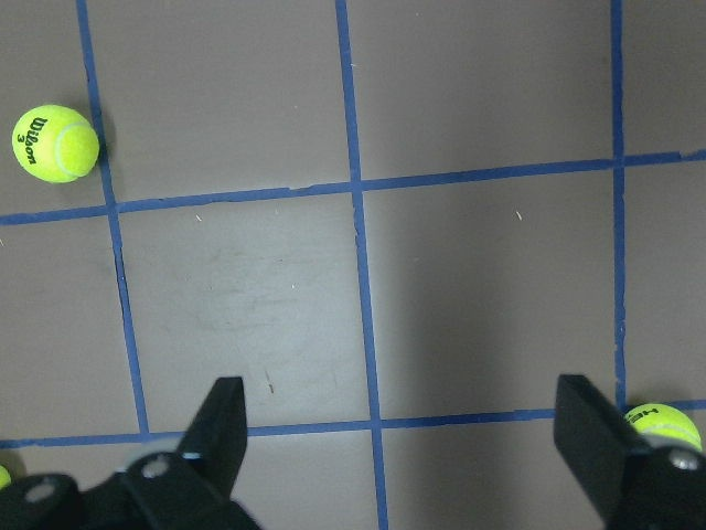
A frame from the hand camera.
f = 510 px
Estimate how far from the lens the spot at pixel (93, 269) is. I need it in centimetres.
About 52 centimetres.

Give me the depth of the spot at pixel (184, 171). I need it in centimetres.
About 50 centimetres.

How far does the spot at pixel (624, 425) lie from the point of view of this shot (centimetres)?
About 11 centimetres.

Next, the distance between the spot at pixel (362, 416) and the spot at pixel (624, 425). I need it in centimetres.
About 43 centimetres.

